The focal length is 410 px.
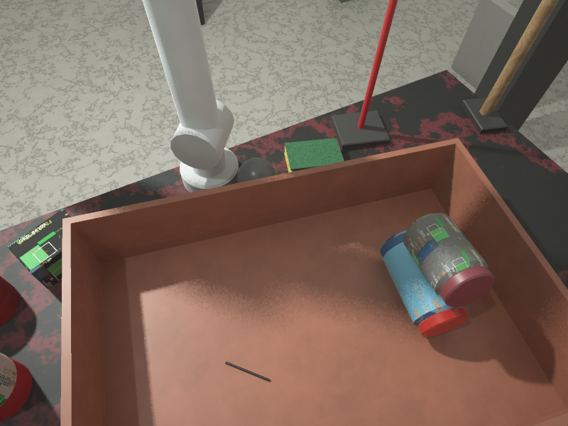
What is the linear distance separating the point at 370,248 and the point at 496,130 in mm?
403

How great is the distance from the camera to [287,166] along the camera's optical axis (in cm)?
75.3

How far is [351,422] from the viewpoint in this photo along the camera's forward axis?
52.3 centimetres

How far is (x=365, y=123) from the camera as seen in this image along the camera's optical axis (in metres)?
0.815

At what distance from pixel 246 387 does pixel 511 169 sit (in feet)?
2.057

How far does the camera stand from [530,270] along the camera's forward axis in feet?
1.808

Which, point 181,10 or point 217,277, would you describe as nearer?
point 181,10

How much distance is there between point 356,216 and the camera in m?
0.703

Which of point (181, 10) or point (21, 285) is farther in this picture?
point (21, 285)

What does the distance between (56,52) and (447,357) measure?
8.757 feet

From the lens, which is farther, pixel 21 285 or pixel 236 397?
pixel 21 285

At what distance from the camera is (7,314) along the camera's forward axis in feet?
1.897

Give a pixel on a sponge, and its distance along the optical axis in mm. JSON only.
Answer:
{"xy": [312, 153], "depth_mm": 743}

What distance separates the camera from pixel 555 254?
67.7cm

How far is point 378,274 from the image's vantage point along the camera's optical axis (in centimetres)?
64.2

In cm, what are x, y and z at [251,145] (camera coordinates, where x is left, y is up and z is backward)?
(6.3, 13.0, -79.0)

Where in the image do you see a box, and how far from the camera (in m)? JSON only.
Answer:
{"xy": [42, 250], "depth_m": 0.588}

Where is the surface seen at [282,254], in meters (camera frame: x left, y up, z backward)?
(0.002, -0.067, -0.656)

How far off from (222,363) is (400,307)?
0.273m

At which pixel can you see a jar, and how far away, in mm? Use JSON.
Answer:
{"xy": [448, 260], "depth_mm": 489}
